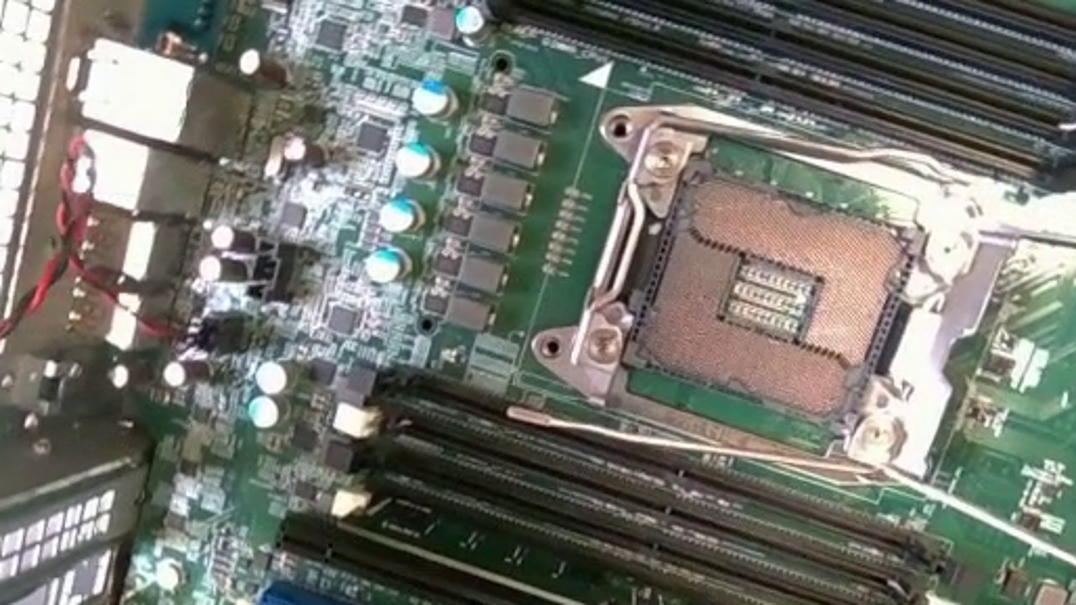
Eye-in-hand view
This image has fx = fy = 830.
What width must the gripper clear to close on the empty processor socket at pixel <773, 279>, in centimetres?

5.8 cm

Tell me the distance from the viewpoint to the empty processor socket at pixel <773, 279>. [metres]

0.199 m

